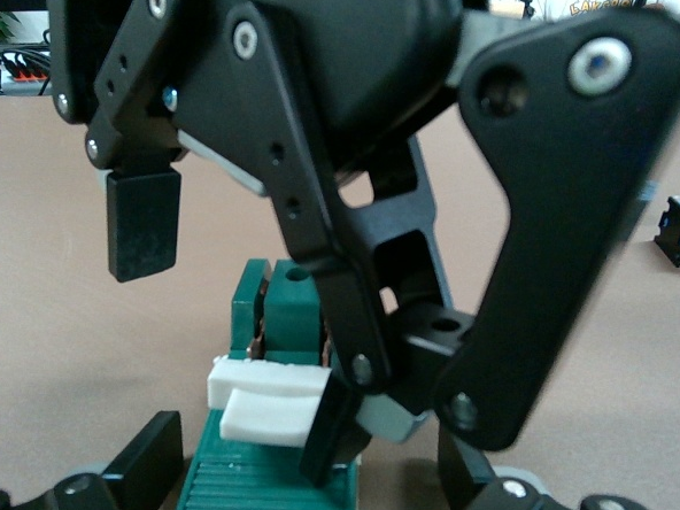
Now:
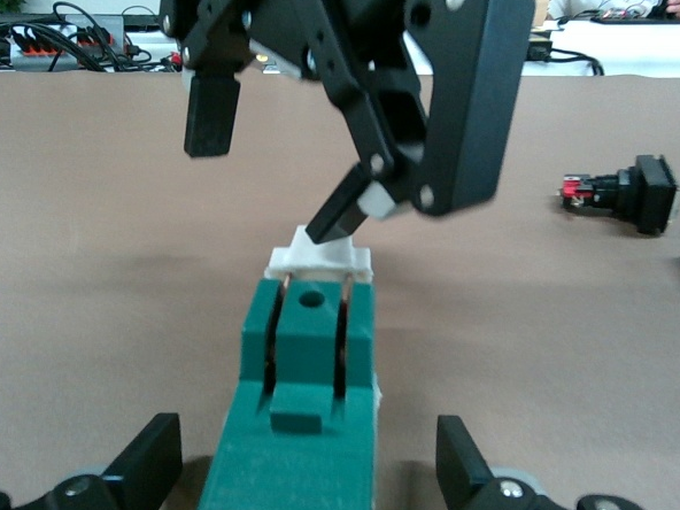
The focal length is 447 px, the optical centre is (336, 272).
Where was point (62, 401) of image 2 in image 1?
[61, 387]
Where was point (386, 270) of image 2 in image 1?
hidden
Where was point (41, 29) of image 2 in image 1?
[32, 55]
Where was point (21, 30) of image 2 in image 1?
[11, 56]
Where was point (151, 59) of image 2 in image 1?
hidden
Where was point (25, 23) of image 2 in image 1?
[16, 50]
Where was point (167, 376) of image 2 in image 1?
[162, 361]
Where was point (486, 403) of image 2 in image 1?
hidden
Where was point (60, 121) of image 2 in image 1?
[51, 139]
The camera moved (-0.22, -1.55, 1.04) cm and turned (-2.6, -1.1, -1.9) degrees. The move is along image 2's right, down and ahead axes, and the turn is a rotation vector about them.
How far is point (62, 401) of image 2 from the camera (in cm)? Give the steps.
In image 1: (61, 387)
Lens distortion: small
Corrected for the turn = (61, 387) rotated by (2.6, 1.1, 1.9) degrees = (72, 356)
Parallax in y = 356 - 401 = -45 px
Pixels from centre = 356 - 272 = 84 px
Depth = (focal length · move down - pixels from centre · move ahead) / parallax = (447 · (-1.55) - 84 · 1.04) / (-45) = (-692.85 - 87.36) / (-45) = -780.21 / (-45) = 17.3 cm
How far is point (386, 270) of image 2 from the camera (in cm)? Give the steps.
In image 1: hidden, so can't triangulate
Depth by eye ≈ 24.0 cm
